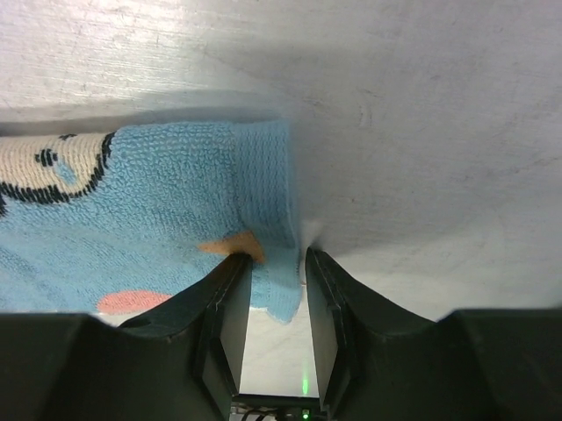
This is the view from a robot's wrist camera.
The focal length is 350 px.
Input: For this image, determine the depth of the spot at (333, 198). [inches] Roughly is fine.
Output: Depth: 5 in.
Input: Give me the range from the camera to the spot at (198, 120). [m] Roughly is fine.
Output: It's 0.10 m away.
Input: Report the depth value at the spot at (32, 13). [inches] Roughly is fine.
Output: Close to 3 in.
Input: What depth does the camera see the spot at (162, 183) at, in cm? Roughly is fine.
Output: 10 cm from the camera.
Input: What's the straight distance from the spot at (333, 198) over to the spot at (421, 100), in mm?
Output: Roughly 43 mm.
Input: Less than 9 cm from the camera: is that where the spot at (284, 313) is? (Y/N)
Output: N
